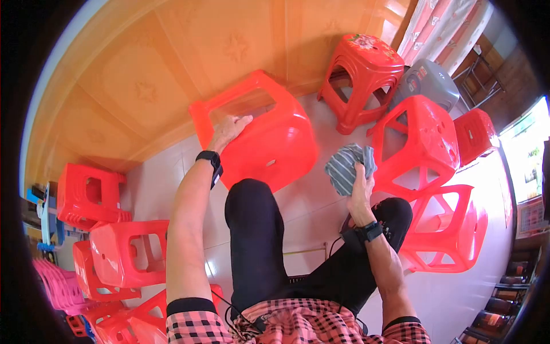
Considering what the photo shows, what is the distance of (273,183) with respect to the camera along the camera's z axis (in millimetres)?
559

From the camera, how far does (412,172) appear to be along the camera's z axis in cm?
87.9

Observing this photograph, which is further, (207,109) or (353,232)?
(207,109)

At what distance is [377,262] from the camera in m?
0.327

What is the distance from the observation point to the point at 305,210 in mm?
831

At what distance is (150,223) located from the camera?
1.559 feet

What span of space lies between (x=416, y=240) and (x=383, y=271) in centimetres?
46.6

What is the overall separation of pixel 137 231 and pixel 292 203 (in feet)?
2.301

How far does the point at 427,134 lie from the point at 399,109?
22.7 cm

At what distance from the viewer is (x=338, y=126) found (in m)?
0.924

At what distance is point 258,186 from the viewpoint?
41.4 cm

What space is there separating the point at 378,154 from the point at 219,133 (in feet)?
2.277

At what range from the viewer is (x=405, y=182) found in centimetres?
95.0

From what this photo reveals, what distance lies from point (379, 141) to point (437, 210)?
1.979 feet

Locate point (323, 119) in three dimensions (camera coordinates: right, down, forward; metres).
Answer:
(0.220, -0.371, 1.036)

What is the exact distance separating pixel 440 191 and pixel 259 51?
1001 millimetres

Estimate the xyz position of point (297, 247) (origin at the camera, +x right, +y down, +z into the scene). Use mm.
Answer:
(43, 318, 789)

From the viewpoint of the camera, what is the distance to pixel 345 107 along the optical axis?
80.1cm

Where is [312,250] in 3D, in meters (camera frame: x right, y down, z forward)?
(0.114, 0.330, 0.776)
